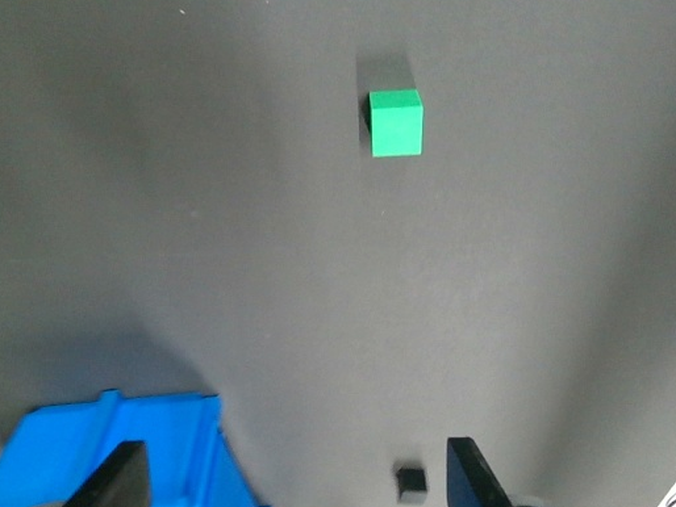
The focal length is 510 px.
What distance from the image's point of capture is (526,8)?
34.5 cm

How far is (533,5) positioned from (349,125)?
0.478ft

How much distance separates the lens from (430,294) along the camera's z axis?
49.2cm

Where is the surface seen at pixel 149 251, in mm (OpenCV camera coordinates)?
(-171, -2, 459)

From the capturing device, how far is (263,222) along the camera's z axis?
0.442 meters

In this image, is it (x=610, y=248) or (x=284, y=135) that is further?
(x=610, y=248)

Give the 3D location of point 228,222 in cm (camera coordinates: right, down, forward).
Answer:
(-9.5, -2.6, 44.2)

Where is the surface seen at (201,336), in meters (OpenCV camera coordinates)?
(-0.142, 0.087, 0.524)

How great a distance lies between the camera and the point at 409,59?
364mm

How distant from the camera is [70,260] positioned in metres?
0.465

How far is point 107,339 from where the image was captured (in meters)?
0.526

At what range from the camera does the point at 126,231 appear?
446 mm

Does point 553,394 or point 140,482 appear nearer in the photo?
point 140,482

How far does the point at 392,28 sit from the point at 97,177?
25.7 cm

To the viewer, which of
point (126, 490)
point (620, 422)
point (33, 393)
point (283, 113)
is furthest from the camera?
point (620, 422)

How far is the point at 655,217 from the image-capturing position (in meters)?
0.441

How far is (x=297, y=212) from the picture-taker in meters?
0.436

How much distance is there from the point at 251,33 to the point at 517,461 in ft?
1.991

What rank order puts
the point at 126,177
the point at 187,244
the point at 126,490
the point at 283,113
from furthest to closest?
the point at 187,244
the point at 126,177
the point at 283,113
the point at 126,490

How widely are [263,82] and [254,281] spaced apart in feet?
0.615

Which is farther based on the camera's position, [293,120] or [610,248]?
[610,248]

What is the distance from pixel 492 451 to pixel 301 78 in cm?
52.5

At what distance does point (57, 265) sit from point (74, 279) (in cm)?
1.9
